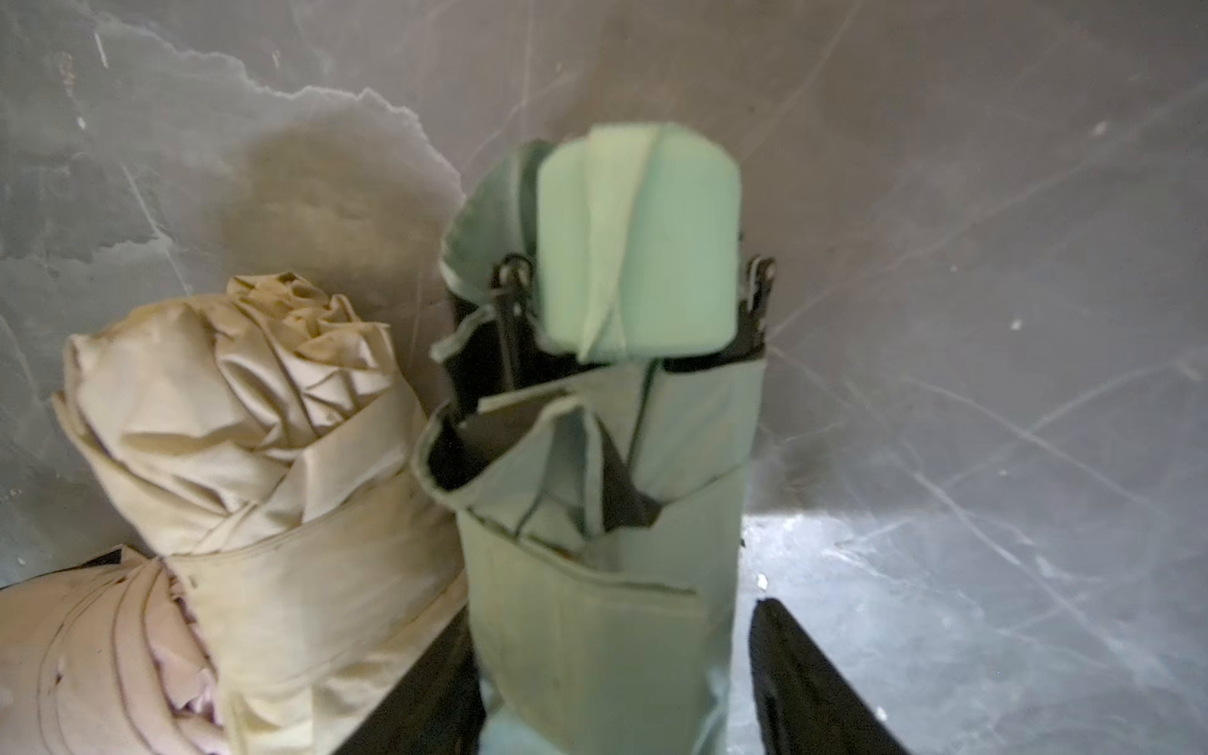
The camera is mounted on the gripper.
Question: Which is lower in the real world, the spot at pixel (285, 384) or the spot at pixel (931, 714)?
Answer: The spot at pixel (931, 714)

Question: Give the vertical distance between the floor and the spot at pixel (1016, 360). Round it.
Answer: 0 inches

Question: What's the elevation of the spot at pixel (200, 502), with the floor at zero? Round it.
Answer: 2 inches

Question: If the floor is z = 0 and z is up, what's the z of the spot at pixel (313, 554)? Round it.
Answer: 2 inches

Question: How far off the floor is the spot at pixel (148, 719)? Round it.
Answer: 2 inches

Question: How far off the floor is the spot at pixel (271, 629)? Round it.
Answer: 2 inches

